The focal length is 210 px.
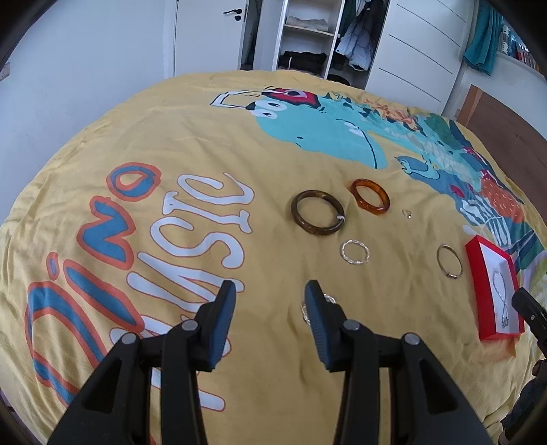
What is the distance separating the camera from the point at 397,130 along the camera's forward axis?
587 millimetres

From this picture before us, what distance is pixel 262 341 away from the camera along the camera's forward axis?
169 mm

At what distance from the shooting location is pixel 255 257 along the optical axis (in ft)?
0.735

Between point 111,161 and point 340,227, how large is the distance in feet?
1.360

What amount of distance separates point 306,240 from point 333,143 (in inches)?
10.66

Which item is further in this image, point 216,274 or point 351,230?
point 351,230

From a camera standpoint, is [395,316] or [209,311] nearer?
[209,311]

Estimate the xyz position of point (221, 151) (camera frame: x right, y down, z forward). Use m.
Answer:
(-0.083, -0.133, 0.329)

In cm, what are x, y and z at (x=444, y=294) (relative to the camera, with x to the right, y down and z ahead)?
(26.5, 9.7, 22.5)

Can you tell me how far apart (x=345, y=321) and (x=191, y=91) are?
0.774m

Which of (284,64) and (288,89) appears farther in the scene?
(284,64)

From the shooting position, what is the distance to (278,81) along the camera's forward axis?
0.731 metres

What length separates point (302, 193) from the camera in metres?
0.296

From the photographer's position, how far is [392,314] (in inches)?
7.96

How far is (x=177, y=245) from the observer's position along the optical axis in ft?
0.698

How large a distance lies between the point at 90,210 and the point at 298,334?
0.319 m

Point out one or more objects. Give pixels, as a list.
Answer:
- thin gold bangle (448,265)
- twisted silver ring (355,252)
- dark brown bangle (318,217)
- red box (477,270)
- amber bangle (370,196)
- tiny ring (407,213)

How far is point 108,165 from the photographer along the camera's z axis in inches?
11.24
